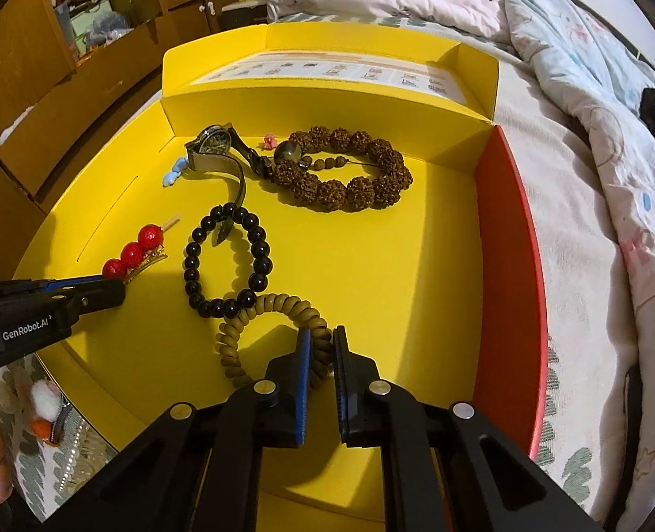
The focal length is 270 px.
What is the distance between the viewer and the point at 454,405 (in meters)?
0.068

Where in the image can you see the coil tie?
(276, 333)

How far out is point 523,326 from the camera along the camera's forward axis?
91mm

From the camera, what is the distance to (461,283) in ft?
0.484

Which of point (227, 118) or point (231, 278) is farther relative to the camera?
point (227, 118)

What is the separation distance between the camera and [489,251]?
148 mm

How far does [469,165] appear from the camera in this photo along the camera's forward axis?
195mm

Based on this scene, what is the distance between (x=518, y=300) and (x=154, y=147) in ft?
1.108

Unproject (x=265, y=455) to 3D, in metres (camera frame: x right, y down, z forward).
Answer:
(-0.029, 0.089, 0.103)

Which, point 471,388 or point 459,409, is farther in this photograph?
point 471,388

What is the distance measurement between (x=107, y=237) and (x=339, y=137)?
0.715 ft

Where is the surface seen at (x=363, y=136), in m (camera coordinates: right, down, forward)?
(0.029, -0.101, 0.197)

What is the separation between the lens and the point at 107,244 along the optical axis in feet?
0.583

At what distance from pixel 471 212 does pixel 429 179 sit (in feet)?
0.137

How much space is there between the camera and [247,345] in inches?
5.14

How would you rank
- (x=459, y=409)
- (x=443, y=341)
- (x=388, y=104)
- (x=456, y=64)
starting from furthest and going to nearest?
(x=456, y=64) → (x=388, y=104) → (x=443, y=341) → (x=459, y=409)

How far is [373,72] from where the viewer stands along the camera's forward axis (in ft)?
0.719

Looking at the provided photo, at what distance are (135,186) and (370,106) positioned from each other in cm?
23.0
